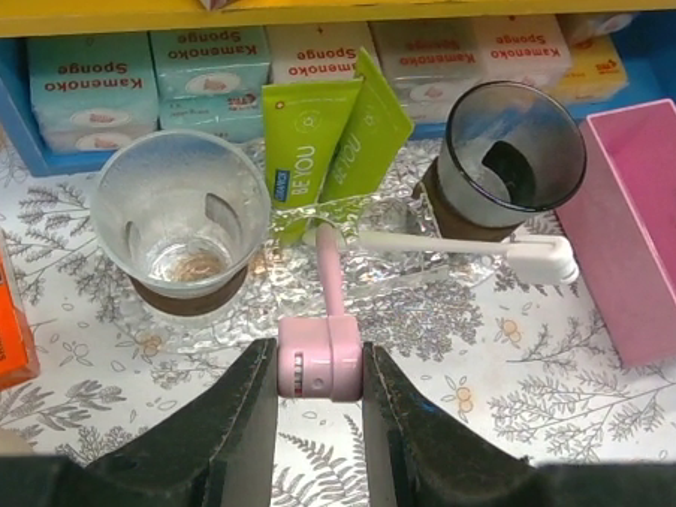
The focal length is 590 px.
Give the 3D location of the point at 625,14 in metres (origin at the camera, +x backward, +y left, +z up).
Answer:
(-0.457, -0.219, 0.181)

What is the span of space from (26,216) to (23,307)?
63 millimetres

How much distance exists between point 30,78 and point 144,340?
0.166m

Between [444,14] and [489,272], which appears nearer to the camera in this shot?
[444,14]

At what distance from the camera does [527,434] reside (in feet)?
1.269

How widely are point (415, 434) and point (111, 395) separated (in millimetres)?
304

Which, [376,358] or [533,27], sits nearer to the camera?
[376,358]

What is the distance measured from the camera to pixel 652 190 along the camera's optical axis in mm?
449

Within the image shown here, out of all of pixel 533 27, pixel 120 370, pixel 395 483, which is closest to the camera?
pixel 395 483

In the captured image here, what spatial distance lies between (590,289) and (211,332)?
0.275 m

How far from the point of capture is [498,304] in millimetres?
417

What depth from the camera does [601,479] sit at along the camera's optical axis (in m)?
0.033

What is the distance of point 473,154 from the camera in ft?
1.287

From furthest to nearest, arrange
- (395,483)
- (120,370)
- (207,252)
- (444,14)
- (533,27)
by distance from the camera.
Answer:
1. (533,27)
2. (207,252)
3. (120,370)
4. (444,14)
5. (395,483)

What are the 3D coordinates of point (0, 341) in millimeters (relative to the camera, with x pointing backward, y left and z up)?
(-322, 190, -50)

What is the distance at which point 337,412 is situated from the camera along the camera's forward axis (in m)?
0.368

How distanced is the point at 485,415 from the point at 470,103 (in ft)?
0.652

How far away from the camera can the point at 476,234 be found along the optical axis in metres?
0.363

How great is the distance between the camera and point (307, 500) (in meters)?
0.345

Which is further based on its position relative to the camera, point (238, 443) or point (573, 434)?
point (573, 434)

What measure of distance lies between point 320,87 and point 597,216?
24.2 centimetres

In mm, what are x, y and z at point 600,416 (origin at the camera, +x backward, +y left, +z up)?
(-402, -182, -113)

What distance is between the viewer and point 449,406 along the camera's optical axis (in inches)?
15.09
